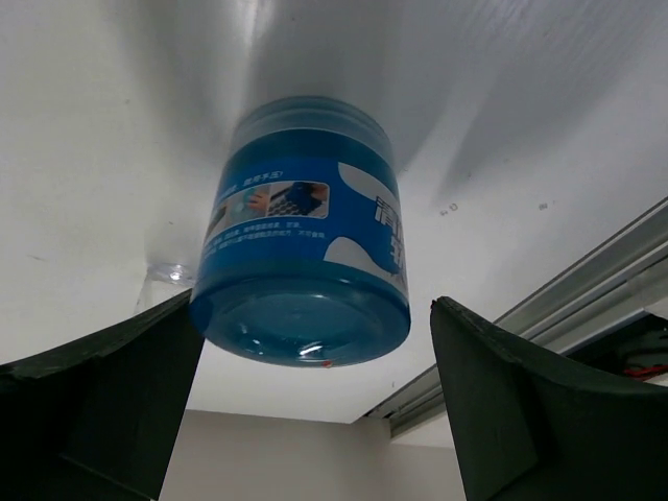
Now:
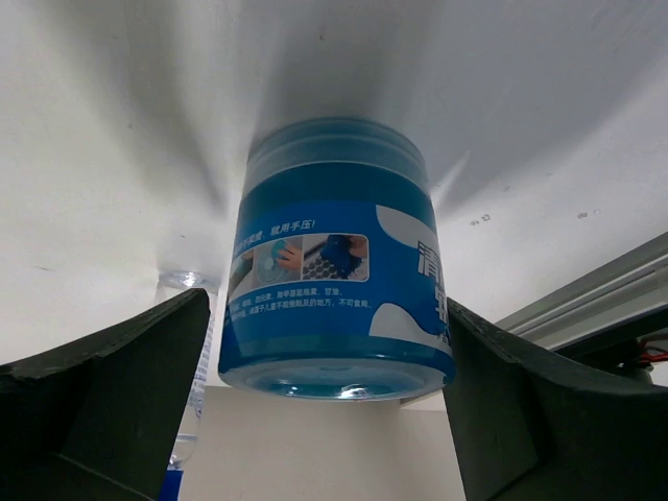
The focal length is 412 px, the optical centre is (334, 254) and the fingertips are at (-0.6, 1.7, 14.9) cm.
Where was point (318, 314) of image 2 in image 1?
[279, 241]
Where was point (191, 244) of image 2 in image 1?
[178, 232]
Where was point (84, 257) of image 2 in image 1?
[77, 244]
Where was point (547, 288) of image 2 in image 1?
[523, 290]
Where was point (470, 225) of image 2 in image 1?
[439, 215]
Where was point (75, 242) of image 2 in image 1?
[70, 228]
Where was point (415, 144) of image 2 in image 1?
[381, 126]
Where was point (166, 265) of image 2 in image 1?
[154, 256]
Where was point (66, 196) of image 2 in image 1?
[64, 176]
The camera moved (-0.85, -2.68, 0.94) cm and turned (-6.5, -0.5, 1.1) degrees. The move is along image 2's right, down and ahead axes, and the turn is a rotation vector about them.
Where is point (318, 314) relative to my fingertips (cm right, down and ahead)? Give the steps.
Same point in image 1: (279, 241)
Lens distortion: small
Corrected for the turn = (279, 241) rotated by (6.5, 0.5, -1.1) degrees = (281, 195)
Parallax in y = 195 - 314 = -119 px
Pixels from centre = 195 - 254 = -59 px
Depth = (focal length × move down - pixels from centre × move ahead) / parallax = (412 × (-2.68) - (-59) × 0.94) / (-119) = (-1104.16 - (-55.46)) / (-119) = -1048.7 / (-119) = 8.8 cm
Right of the camera = (x - centre x) × depth / focal length = (318 - 334) × 8.8 / 412 = -0.3 cm
Down from the camera = (y - centre y) × depth / focal length = (314 - 254) × 8.8 / 412 = 1.3 cm
Offset = (right, down, depth) - fingertips = (-0.3, 1.3, 8.8) - (-0.6, 1.7, 14.9) = (0.3, -0.4, -6.1) cm
Between the fingers? no
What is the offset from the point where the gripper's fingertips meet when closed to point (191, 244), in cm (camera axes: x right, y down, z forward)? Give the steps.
Same point in image 1: (178, 232)
Lens distortion: small
Corrected for the turn = (178, 232) rotated by (6.5, 0.5, -1.1) degrees = (179, 188)
Parallax in y = 188 - 244 = -56 px
Pixels from centre = 188 - 254 = -66 px
Depth = (focal length × move down - pixels from centre × move ahead) / parallax = (412 × (-2.68) - (-66) × 0.94) / (-56) = (-1104.16 - (-62.04)) / (-56) = -1042.12 / (-56) = 18.6 cm
Right of the camera = (x - centre x) × depth / focal length = (191 - 334) × 18.6 / 412 = -6.5 cm
Down from the camera = (y - centre y) × depth / focal length = (244 - 254) × 18.6 / 412 = -0.5 cm
Offset = (right, down, depth) - fingertips = (-6.5, -0.5, 18.6) - (-0.6, 1.7, 14.9) = (-5.9, -2.2, 3.7) cm
Between the fingers? no
